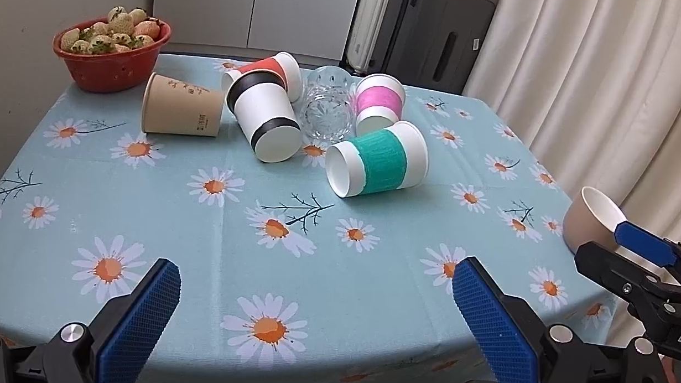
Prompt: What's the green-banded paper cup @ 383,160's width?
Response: 0.06 m

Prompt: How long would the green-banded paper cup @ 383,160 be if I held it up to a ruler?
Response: 0.11 m

